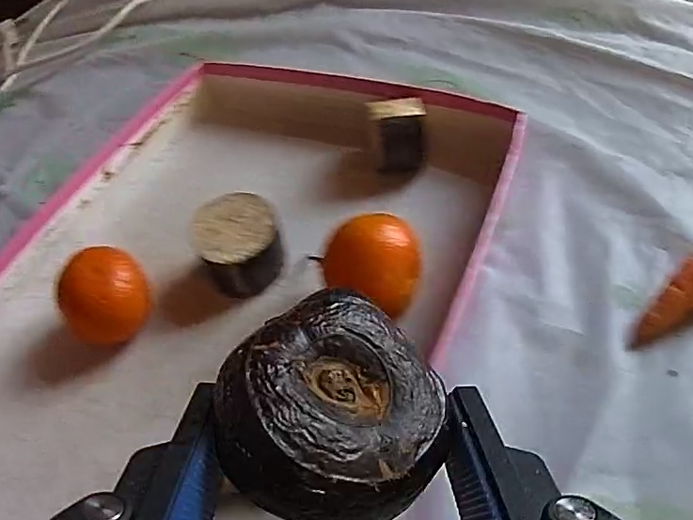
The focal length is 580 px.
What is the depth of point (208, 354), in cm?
21.3
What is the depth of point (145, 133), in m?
0.291
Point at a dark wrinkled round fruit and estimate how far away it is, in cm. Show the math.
Position in the image: (331, 419)
Edges: (249, 336), (409, 503)
Apparent size = √((409 - 249)² + (503 - 336)²) = 231 px
True size ≈ 4.3 cm
Depth = focal length · true size / apparent size = 580 · 4.3 / 231 = 10.8 cm
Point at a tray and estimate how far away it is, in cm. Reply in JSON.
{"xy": [2, 419], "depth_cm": 20.0}
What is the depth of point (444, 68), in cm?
33.2
